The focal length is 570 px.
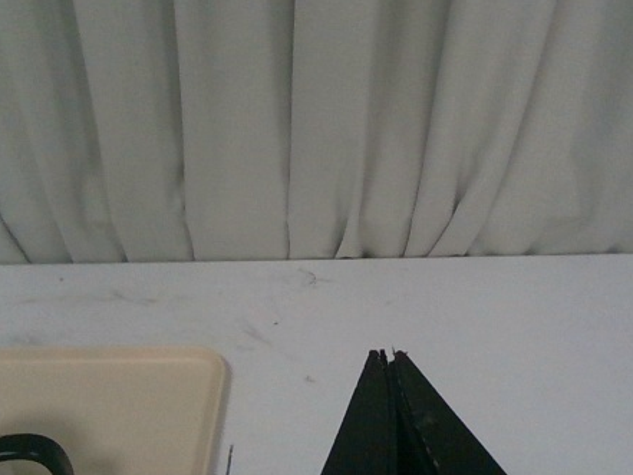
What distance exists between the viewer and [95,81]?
18.65 inches

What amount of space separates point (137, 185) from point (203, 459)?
0.267 meters

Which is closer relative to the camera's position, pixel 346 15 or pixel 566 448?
pixel 566 448

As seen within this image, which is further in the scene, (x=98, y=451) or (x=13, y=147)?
(x=13, y=147)

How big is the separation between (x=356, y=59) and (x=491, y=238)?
0.257 meters

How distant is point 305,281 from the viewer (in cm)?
59.3

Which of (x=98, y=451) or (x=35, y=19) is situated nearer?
(x=98, y=451)

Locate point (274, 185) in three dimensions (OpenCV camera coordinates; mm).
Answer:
(-41, -50, 559)

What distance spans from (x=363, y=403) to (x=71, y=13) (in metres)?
0.473

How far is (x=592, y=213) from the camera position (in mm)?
589

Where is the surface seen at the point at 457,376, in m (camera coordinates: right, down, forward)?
(0.117, 0.116, 0.476)

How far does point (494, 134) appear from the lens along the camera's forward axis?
0.520 m

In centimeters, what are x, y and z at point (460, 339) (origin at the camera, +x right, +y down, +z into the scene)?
(13.0, 9.2, 51.7)

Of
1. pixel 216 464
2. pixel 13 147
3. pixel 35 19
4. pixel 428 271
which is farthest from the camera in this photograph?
pixel 428 271

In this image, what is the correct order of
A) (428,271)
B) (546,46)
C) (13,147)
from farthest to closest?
(428,271) → (13,147) → (546,46)

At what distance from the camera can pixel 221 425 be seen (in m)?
0.431

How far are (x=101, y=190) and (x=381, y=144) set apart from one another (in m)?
0.273

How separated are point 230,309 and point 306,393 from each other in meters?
0.134

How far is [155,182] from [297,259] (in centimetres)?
17.4

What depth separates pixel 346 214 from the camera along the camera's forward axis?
582mm

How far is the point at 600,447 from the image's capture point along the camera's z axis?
0.413 meters

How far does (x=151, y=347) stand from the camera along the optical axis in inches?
19.31

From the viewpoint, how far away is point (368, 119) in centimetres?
51.3
